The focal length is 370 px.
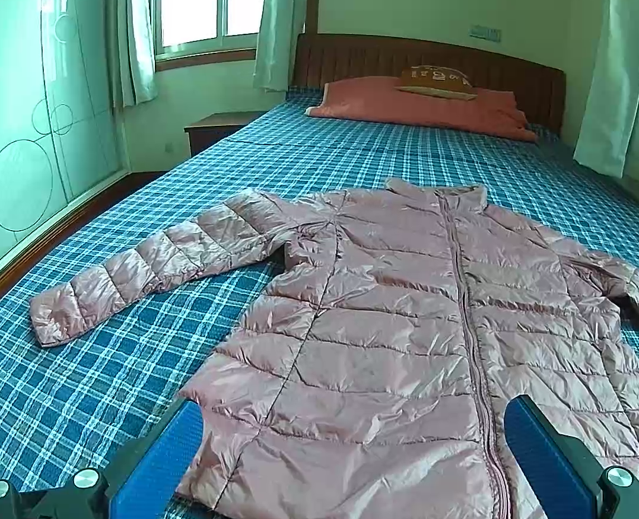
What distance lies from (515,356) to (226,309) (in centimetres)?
30.1

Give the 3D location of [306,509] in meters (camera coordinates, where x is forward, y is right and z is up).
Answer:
(0.192, -0.012, -0.158)

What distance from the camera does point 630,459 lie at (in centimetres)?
17.8

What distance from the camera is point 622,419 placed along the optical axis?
8.43 inches

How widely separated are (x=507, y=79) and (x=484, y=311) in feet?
6.615

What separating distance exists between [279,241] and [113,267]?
244 mm

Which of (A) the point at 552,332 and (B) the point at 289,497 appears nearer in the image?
(B) the point at 289,497

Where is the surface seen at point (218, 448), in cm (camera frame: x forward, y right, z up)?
(23.4, -7.8, -13.6)

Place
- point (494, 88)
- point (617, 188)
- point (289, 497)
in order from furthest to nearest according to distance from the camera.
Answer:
point (494, 88), point (617, 188), point (289, 497)

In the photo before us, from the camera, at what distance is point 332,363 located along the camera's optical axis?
300mm

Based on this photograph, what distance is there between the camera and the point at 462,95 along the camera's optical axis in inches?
60.68

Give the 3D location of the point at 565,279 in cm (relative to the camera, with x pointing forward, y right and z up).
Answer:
(39.9, 32.2, -1.9)

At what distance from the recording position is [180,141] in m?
2.356

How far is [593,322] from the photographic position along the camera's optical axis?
1.033 ft

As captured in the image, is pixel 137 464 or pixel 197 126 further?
pixel 197 126

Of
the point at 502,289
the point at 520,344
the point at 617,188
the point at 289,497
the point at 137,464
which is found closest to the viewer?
the point at 137,464

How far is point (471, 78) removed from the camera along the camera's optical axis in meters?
1.790

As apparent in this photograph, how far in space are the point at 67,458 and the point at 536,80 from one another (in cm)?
245.0

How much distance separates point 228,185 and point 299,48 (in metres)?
1.555

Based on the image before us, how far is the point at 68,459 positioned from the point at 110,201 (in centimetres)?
256.5

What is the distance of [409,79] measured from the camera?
1599 millimetres

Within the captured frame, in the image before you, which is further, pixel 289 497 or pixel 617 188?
pixel 617 188

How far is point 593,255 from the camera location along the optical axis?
17.44 inches
